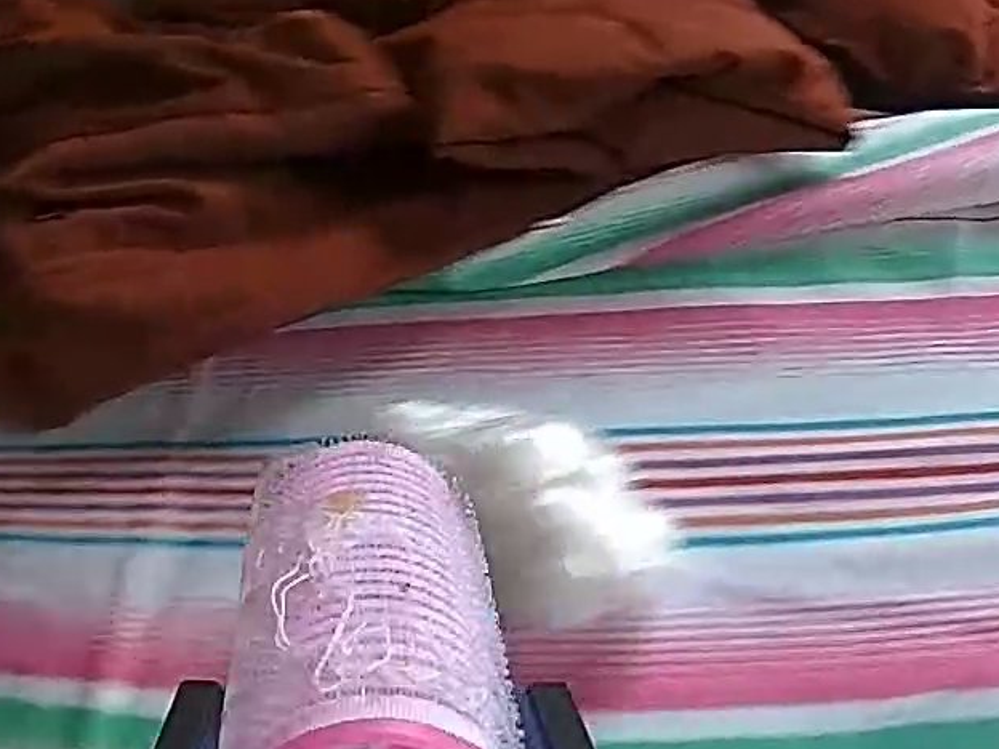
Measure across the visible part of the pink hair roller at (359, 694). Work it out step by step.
True size ≈ 3.3 cm
Opposite edges: (226, 703), (509, 684)
Size in pixels = √((509 - 226)² + (703 - 684)²) = 284 px
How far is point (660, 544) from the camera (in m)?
0.19
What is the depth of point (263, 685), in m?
0.11
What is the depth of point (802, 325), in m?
0.24
